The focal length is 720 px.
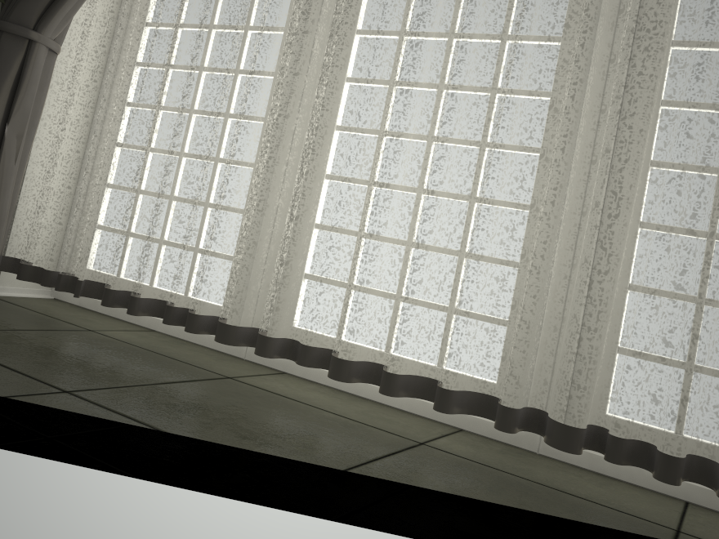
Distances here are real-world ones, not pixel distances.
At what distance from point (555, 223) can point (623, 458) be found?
1.74 feet

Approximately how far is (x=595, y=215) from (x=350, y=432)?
778mm

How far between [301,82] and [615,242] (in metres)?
1.00

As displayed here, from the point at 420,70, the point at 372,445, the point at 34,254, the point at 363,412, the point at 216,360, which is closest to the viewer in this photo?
the point at 372,445

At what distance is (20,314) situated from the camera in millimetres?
2423

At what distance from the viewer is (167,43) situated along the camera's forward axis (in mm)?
2402

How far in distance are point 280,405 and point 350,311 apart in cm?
31

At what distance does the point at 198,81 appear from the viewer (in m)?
2.25

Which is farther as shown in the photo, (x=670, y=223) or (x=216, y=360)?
(x=216, y=360)

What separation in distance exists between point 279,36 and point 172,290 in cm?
85

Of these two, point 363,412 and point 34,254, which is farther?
point 34,254

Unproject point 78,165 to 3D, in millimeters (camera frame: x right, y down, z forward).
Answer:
(-979, -361, 2478)

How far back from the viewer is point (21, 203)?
2.64 metres

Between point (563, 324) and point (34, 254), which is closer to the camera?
point (563, 324)

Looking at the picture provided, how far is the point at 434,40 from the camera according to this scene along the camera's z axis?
1.91 m

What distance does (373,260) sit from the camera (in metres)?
1.89

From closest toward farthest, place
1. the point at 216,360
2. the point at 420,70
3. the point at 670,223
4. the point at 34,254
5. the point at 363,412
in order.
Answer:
the point at 670,223 → the point at 420,70 → the point at 363,412 → the point at 216,360 → the point at 34,254

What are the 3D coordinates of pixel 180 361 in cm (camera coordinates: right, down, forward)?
(-54, 27, 221)

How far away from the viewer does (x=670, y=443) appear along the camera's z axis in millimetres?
1529

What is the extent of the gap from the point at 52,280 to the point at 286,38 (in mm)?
1178

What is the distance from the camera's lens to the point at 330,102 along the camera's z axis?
1.99 metres

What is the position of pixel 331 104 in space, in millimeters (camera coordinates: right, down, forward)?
(-79, -461, 1989)

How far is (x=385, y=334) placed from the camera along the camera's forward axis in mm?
1949
